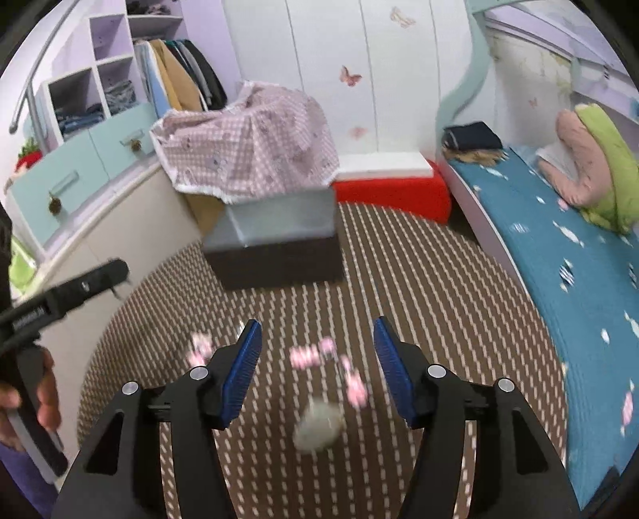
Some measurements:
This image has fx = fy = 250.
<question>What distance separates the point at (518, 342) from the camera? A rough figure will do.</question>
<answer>I'd say 16 centimeters.</answer>
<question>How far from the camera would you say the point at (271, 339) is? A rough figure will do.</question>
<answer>Somewhere near 23 centimeters.</answer>
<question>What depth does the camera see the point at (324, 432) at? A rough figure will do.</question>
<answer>About 16 centimeters from the camera.</answer>
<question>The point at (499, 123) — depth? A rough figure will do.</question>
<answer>Its depth is about 103 centimeters.</answer>
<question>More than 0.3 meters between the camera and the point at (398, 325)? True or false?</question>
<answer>false</answer>
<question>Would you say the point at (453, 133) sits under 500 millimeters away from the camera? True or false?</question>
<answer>false</answer>
